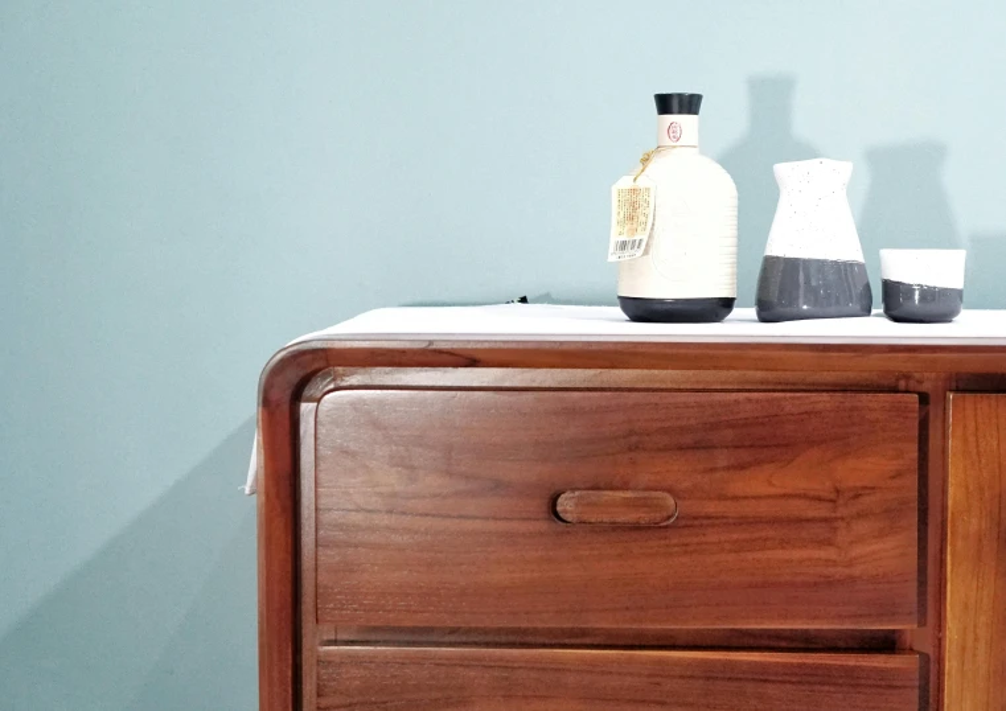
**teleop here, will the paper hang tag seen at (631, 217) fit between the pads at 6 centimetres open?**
Yes.

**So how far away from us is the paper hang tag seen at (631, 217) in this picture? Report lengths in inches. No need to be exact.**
Maybe 52 inches.

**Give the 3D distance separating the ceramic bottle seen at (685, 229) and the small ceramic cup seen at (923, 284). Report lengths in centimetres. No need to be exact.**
roughly 21 centimetres

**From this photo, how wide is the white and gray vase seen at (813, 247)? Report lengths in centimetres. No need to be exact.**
I'd put it at 8 centimetres.

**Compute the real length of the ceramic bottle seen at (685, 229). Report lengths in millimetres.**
193 millimetres end to end.

